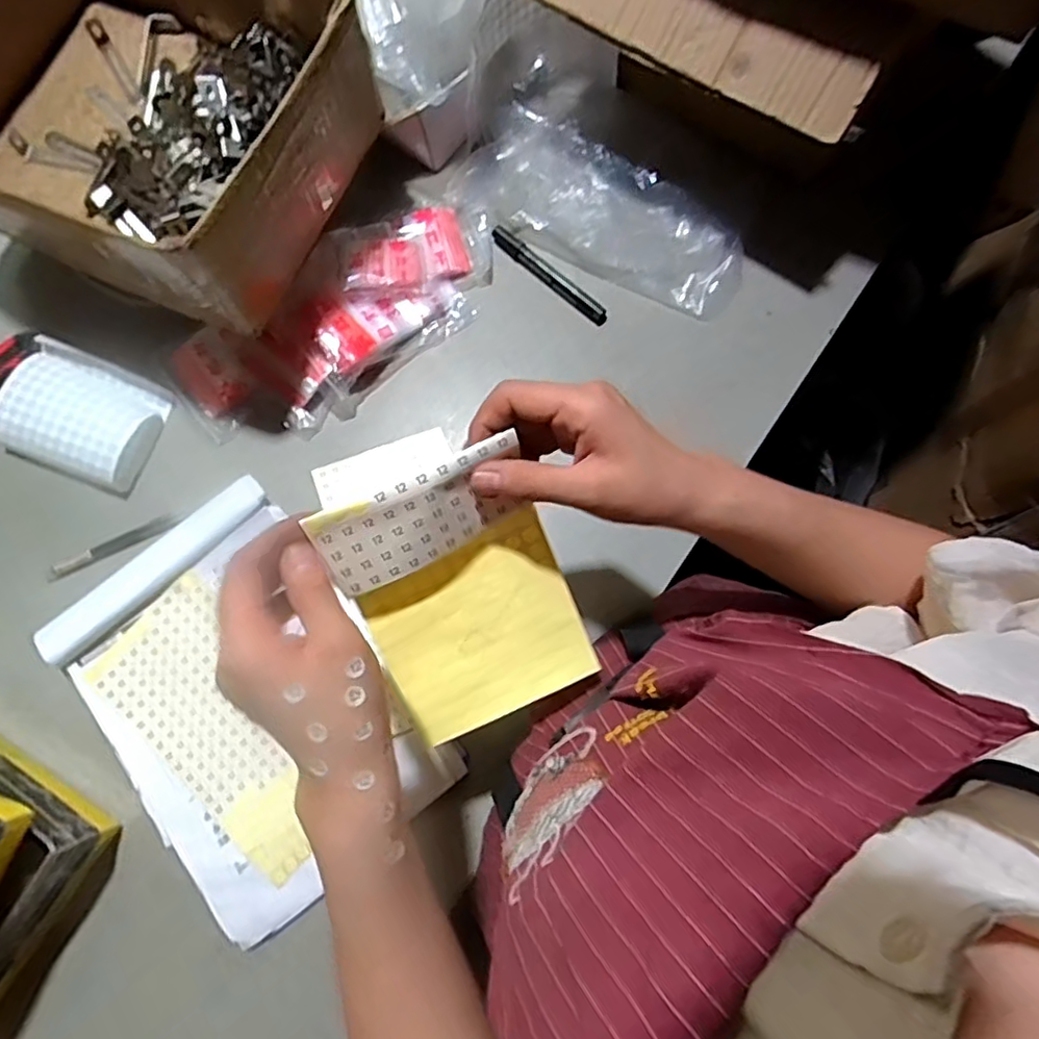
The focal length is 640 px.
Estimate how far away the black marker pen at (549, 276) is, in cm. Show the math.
Edges: (492, 231), (606, 321)
Actual size across the view ≈ 14.0 cm
Apparent size = √((606 - 492)² + (321 - 231)²) = 145 px
Depth = focal length · actual size / apparent size = 640 · 14.0 / 145 = 61.8 cm
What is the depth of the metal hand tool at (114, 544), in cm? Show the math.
Edges: (50, 574), (177, 518)
Actual size across the view ≈ 12.3 cm
Apparent size = √((177 - 50)² + (574 - 518)²) = 139 px
Depth = focal length · actual size / apparent size = 640 · 12.3 / 139 = 56.6 cm
